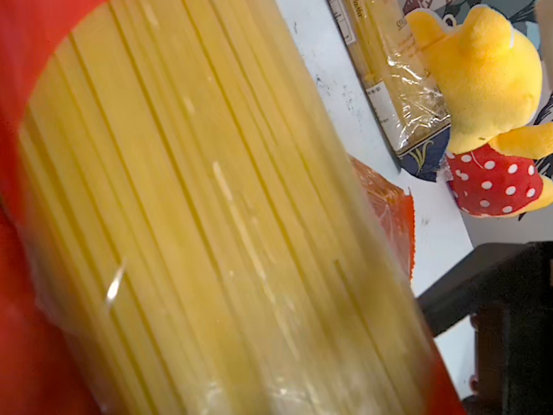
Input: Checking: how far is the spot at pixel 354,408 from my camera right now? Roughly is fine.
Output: Depth: 4 in.
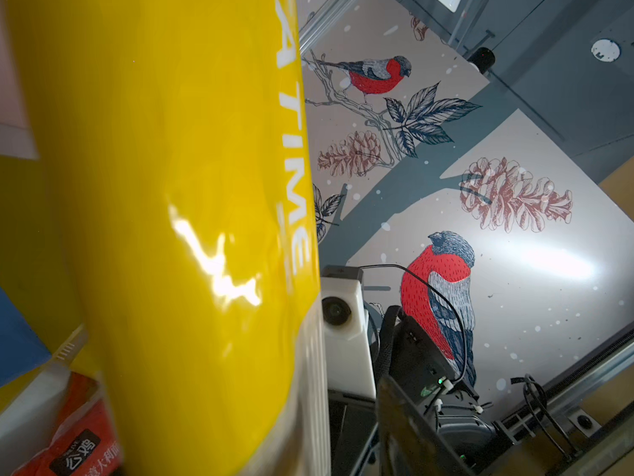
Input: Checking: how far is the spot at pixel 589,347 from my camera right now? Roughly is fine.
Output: Depth: 29 in.
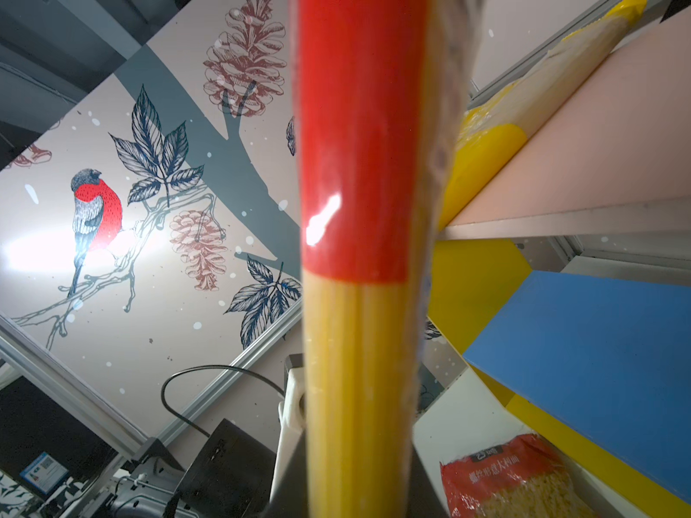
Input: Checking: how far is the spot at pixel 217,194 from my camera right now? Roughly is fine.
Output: Depth: 25 in.
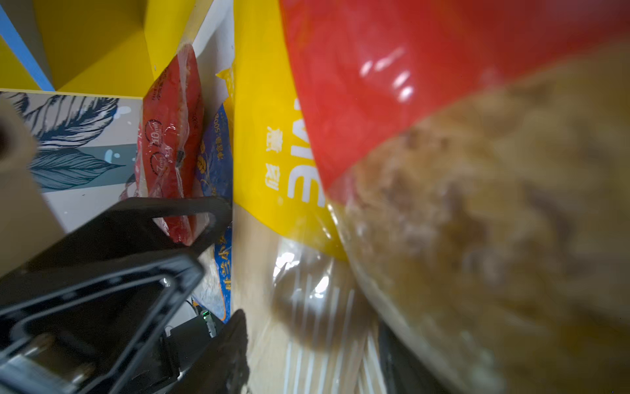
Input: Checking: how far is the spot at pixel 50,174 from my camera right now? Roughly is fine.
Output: Depth: 18 in.
